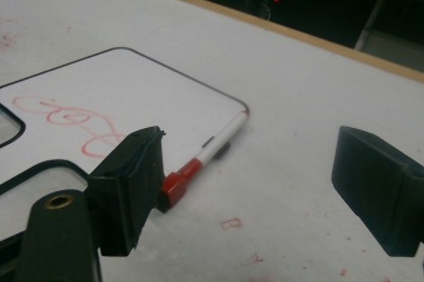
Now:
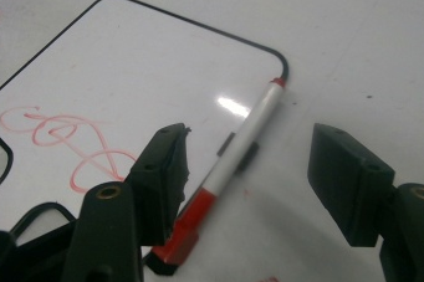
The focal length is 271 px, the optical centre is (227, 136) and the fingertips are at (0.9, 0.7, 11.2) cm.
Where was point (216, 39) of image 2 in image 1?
[202, 87]
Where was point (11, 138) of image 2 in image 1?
[25, 115]
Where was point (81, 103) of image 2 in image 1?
[95, 103]
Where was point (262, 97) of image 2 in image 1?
[234, 118]
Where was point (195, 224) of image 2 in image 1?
[188, 178]
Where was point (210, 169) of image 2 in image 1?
[198, 152]
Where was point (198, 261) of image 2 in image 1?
[183, 207]
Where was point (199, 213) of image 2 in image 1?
[192, 171]
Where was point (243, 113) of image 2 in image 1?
[220, 127]
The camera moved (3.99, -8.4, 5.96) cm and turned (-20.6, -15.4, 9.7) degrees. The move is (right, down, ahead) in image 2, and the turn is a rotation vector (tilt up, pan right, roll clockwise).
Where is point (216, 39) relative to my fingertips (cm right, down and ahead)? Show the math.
Same point in image 1: (202, 87)
Lens distortion: small
Corrected for the turn = (202, 87) rotated by (20.6, 15.4, -9.7) degrees = (259, -27)
Shift in y = -27 - 39 = -66 px
Pixels from centre = -27 - 136 = -163 px
Depth = (focal length * move down - pixels from centre * move ahead) / shift = (271 * (-8.4) - (-163) * 5.96) / (-66) = (-2276.4 - (-971.48)) / (-66) = -1304.92 / (-66) = 19.8 cm
Right of the camera = (x - centre x) * depth / focal length = (216 - 227) * 19.8 / 271 = -0.8 cm
Down from the camera = (y - centre y) * depth / focal length = (39 - 136) * 19.8 / 271 = -7.1 cm
From the fingertips = (right, down, depth) - fingertips = (-0.8, -7.1, 19.8) - (0.9, 0.7, 11.2) = (-1.7, -7.8, 8.6) cm
Between the fingers? no
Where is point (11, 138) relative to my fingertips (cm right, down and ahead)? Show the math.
Same point in image 1: (25, 115)
Lens distortion: small
Corrected for the turn = (25, 115) rotated by (20.6, 15.4, -9.7) degrees = (104, 48)
Shift in x = 104 - 11 = 93 px
Pixels from centre = 104 - 227 = -123 px
Depth = (focal length * move right - pixels from centre * move ahead) / shift = (271 * 3.99 - (-123) * 5.96) / 93 = (1081.29 - (-733.08)) / 93 = 1814.37 / 93 = 19.5 cm
Right of the camera ~ -15.7 cm
Down from the camera ~ 0.2 cm
From the fingertips = (right, down, depth) - fingertips = (-15.7, 0.2, 19.5) - (0.9, 0.7, 11.2) = (-16.6, -0.5, 8.3) cm
Between the fingers? no
